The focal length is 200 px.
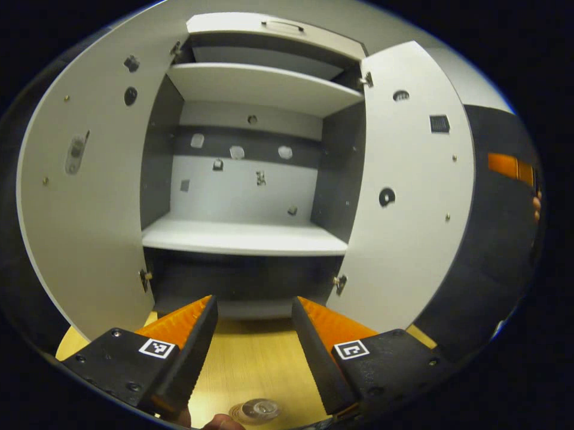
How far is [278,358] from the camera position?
0.331 m

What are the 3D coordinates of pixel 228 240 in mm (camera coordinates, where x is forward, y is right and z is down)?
(362, -114, 59)

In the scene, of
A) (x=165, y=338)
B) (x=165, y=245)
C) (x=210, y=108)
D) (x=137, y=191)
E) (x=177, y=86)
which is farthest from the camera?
(x=210, y=108)

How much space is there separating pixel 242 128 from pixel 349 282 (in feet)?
1.889

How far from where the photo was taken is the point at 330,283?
0.433 m

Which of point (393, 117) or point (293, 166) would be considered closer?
point (393, 117)

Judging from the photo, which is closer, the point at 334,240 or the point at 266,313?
the point at 266,313

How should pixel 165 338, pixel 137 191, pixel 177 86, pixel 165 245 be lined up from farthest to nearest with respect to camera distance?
pixel 177 86 > pixel 165 245 > pixel 137 191 > pixel 165 338

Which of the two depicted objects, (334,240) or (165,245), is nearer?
(165,245)

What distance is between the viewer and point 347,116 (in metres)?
0.465

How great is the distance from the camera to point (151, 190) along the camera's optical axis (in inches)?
14.28

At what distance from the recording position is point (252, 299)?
411mm

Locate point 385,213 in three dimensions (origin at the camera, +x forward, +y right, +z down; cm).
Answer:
(31.6, 18.2, -0.4)

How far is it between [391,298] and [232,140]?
616 millimetres

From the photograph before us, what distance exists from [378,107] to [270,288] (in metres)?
0.567

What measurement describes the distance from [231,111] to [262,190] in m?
0.321

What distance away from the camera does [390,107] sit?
0.291 meters

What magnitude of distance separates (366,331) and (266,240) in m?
0.324

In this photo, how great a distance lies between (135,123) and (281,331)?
2.044ft

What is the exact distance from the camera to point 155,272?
1.192 ft

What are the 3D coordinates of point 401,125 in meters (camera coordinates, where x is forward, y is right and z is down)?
(0.274, 0.223, -0.188)

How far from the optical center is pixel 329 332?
89 mm

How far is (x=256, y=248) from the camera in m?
0.345
